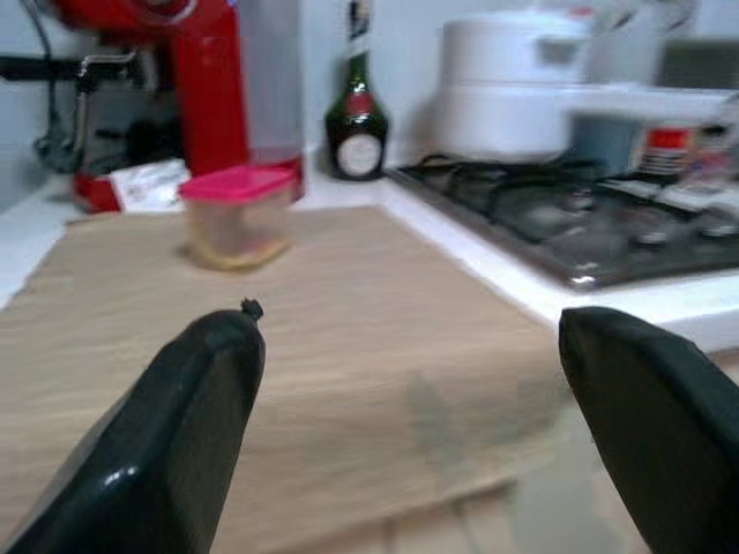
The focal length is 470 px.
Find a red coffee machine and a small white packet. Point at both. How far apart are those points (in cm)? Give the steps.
Red coffee machine: pixel (184, 81), depth ≈ 48.2 cm
Small white packet: pixel (143, 181), depth ≈ 50.6 cm
Offset in the image plane ≈ 11.2 cm
Depth offset = 50.6 − 48.2 = 2.4 cm
Distance = √(offset in the image plane² + depth offset²) = √(11.2² + 2.4²) = 11.5 cm
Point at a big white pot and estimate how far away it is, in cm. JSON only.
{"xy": [527, 99], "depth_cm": 57.1}
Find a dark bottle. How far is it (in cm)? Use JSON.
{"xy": [355, 109], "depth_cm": 65.5}
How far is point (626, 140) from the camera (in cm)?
71.7
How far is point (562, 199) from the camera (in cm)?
52.4
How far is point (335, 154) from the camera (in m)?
0.685
